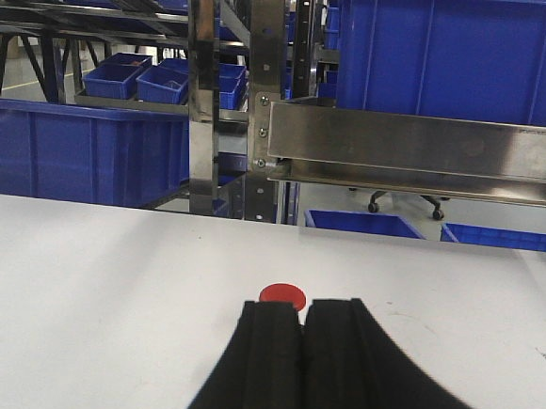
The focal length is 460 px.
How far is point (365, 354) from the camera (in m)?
0.090
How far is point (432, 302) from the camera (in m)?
0.512
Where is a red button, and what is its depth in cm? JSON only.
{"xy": [277, 291], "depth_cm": 37.9}
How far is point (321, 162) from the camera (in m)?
0.618
